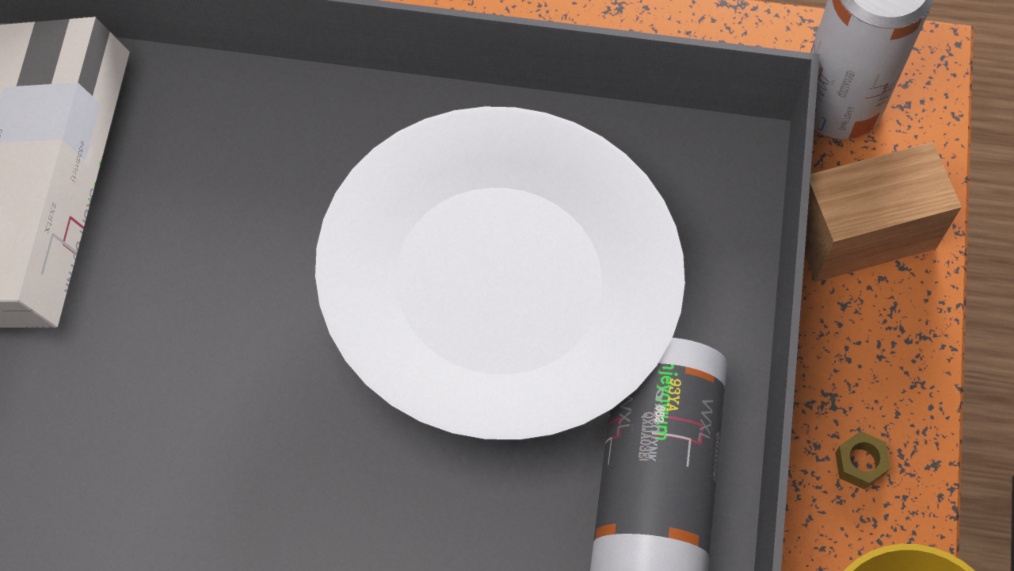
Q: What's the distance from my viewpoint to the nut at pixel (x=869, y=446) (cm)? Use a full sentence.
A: The nut at pixel (x=869, y=446) is at a depth of 90.3 cm.
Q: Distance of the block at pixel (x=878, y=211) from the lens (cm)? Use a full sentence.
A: The camera's distance to the block at pixel (x=878, y=211) comes out to 90.5 cm.
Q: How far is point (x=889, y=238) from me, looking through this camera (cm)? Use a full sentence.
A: The depth of point (x=889, y=238) is 91.9 cm.
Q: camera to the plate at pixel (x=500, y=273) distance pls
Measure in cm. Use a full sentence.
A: Measured from the camera, the plate at pixel (x=500, y=273) is 89.6 cm away.
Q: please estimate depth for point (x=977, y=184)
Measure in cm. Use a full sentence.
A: Point (x=977, y=184) sits 198.6 cm from the camera.
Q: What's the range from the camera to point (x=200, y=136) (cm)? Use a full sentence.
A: From where the picture was taken, point (x=200, y=136) is about 98.1 cm away.
